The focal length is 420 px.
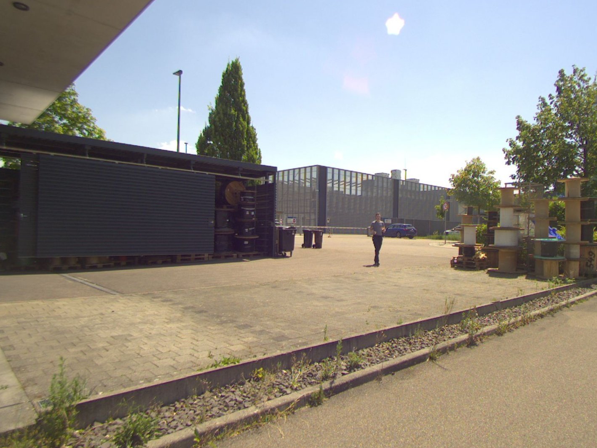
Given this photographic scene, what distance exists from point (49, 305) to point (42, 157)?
683 cm

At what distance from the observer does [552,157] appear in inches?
1000

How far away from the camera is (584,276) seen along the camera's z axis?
36.6ft

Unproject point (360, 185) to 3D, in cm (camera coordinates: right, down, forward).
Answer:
(933, -547, 6192)

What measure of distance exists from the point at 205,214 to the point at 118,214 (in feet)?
9.56

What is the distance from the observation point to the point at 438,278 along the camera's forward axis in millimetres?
10746

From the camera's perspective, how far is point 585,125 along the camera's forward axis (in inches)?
837

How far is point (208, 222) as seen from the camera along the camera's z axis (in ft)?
49.3

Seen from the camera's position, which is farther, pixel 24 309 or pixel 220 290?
pixel 220 290

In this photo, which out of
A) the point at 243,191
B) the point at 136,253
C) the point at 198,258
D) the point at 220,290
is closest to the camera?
the point at 220,290

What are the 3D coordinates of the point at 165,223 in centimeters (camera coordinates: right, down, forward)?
(-435, -3, 1396)

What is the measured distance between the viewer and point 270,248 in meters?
17.2

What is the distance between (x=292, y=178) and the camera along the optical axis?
6039cm

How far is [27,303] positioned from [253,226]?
1066cm

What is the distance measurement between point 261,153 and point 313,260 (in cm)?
904

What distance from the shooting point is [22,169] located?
38.1 feet

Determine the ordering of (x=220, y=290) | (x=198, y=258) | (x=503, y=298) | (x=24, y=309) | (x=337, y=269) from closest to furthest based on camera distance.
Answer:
(x=24, y=309)
(x=503, y=298)
(x=220, y=290)
(x=337, y=269)
(x=198, y=258)

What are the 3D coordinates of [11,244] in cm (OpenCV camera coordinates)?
(-834, 56, 1257)

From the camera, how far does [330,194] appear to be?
190 ft

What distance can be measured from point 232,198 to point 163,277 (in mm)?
7549

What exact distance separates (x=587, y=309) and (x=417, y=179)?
74.0 meters

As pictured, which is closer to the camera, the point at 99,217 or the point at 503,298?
the point at 503,298
